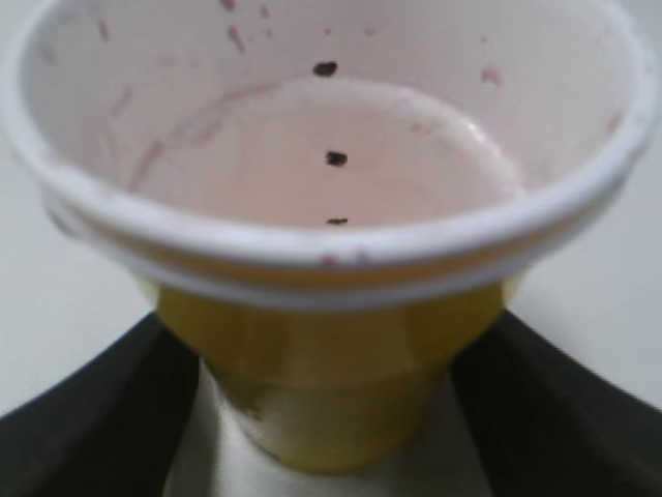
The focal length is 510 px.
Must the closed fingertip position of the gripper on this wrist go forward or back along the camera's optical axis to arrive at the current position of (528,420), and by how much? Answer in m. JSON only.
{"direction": "back", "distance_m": 0.034}

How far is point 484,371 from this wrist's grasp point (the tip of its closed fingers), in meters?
0.036

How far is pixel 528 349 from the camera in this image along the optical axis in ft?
0.304

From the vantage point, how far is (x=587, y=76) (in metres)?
0.064

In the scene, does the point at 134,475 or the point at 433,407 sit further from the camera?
the point at 433,407

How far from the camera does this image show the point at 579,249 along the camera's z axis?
148mm

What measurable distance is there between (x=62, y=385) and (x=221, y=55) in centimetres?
5.9

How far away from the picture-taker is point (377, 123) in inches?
3.89

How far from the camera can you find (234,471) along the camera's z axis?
105 mm

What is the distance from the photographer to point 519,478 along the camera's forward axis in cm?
9.0

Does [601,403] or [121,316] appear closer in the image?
[601,403]

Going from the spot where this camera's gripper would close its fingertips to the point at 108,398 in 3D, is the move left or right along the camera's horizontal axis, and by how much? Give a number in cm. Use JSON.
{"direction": "left", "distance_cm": 3.3}

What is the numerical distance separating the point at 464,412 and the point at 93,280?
100mm

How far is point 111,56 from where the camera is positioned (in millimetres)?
69

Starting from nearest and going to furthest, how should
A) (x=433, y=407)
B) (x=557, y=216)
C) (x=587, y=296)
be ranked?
(x=557, y=216)
(x=433, y=407)
(x=587, y=296)

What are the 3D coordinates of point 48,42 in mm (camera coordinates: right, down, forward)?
(-32, -21, 58)

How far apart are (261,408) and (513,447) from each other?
4.8cm

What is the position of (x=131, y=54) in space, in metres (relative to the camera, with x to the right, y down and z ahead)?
(-0.028, -0.025, 0.072)

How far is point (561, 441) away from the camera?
76mm

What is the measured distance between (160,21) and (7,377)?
92 millimetres

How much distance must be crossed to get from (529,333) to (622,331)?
0.155 feet

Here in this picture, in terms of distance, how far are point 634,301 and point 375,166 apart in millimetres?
85

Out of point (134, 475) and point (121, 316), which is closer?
point (134, 475)

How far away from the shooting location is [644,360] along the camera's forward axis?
0.125 metres

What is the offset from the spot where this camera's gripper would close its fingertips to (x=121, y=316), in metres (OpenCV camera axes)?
(-0.052, -0.003, 0.008)

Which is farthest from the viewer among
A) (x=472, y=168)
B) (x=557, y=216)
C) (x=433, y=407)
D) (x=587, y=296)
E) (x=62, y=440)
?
(x=587, y=296)

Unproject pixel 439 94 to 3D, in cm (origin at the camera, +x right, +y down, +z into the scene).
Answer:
(1.9, -2.4, 9.2)
